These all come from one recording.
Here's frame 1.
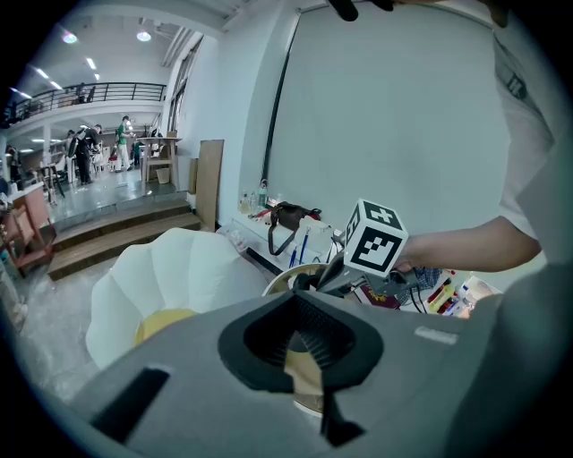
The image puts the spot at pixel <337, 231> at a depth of 37.6 inches.
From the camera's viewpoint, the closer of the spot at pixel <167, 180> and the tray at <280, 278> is the tray at <280, 278>.
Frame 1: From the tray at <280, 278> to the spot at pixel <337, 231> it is 23.2 inches.
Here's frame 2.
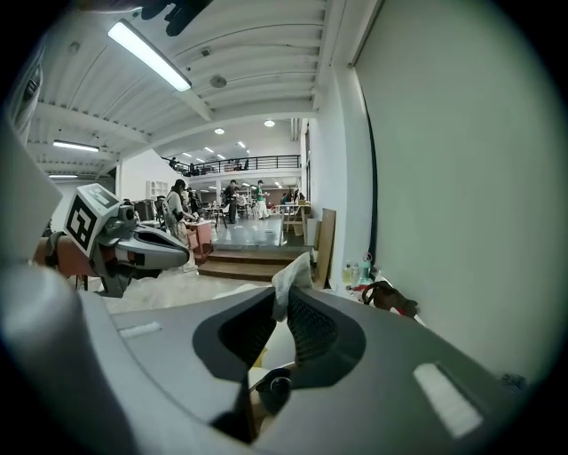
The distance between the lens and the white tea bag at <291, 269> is 4.4 inches.
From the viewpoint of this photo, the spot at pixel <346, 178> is 41.8 inches away.
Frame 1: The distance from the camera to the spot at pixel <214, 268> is 21.6 inches.
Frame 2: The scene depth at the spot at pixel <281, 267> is 82.5 inches.
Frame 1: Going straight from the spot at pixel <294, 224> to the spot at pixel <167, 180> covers 104.8 inches.
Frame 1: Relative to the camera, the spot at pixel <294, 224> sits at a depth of 40.1 inches.
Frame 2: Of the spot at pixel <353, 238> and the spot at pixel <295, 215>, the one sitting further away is the spot at pixel <295, 215>.
